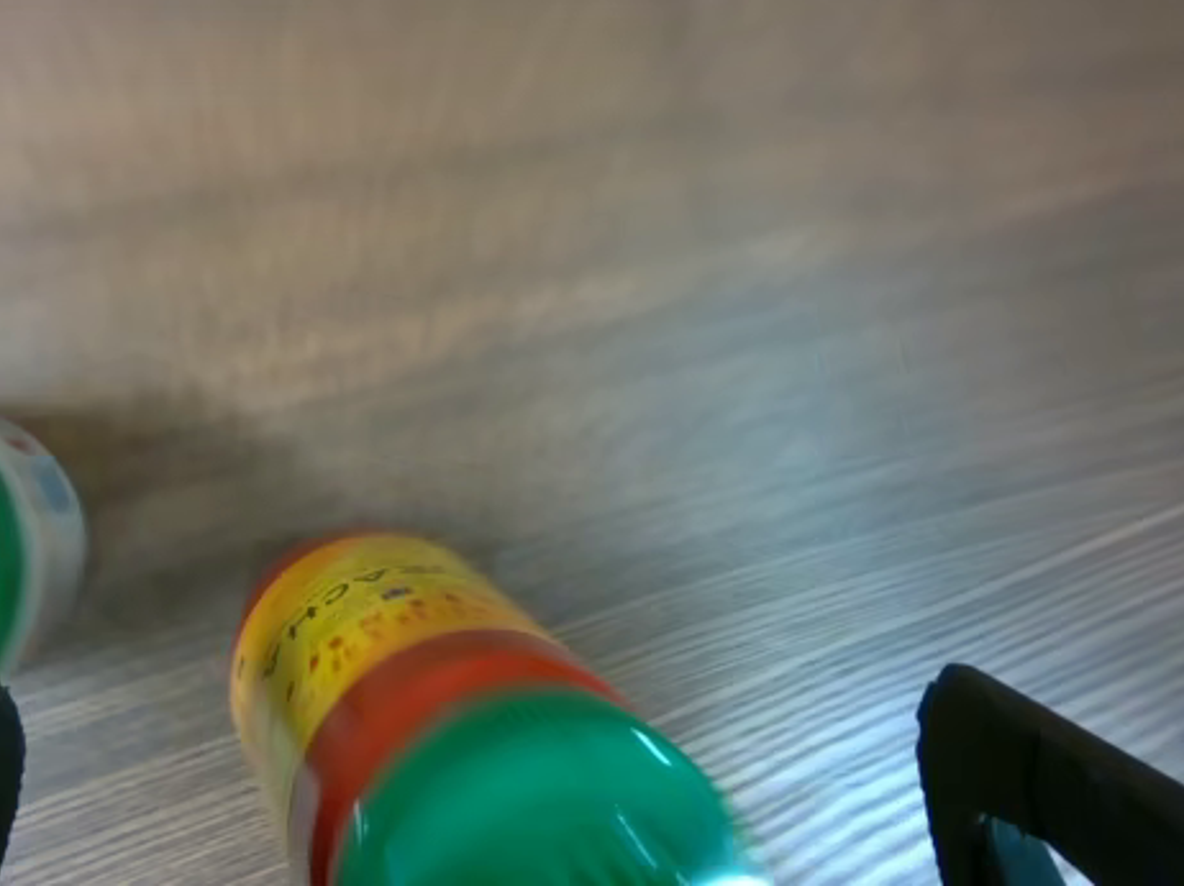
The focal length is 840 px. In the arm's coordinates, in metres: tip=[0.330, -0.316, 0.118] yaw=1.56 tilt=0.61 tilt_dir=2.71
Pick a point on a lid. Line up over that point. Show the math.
Lid: at (542, 795)
Going straight down, the gripper lands at: (453, 697)
Offset right in the picture ≈ 0.008 m
Offset up in the picture ≈ -0.009 m
Picture right, in the arm's axes = (cos(yaw), sin(yaw)) = (cos(1.56), sin(1.56)) = (0.011, 1.000)
Picture up, in the arm's axes = (-sin(yaw), cos(yaw)) = (-1.000, 0.011)
Move = offset right · picture right + offset up · picture up = 0.008 · (0.011, 1.000) + (-0.009) · (-1.000, 0.011) = (0.009, 0.008) m
Goal = tip + move = (0.330, -0.316) + (0.009, 0.008) = (0.339, -0.308) m
Length of the move = √(0.009² + 0.008²) = 0.012 m
Lined up already (within 0.02 m)? 0.012 < 0.02, so yes
